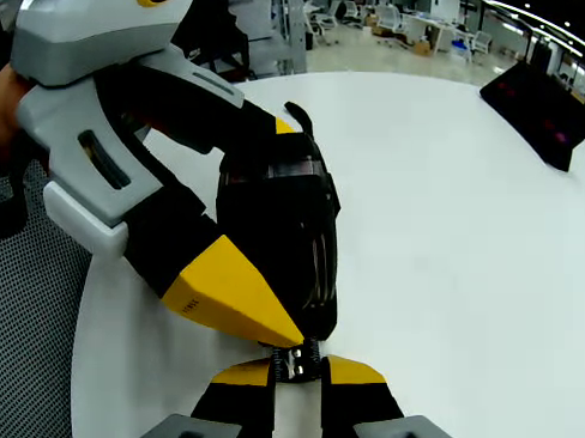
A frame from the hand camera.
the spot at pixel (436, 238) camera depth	15 centimetres
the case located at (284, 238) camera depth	8 centimetres
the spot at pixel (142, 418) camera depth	9 centimetres
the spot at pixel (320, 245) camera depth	8 centimetres
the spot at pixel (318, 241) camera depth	8 centimetres
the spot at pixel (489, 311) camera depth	12 centimetres
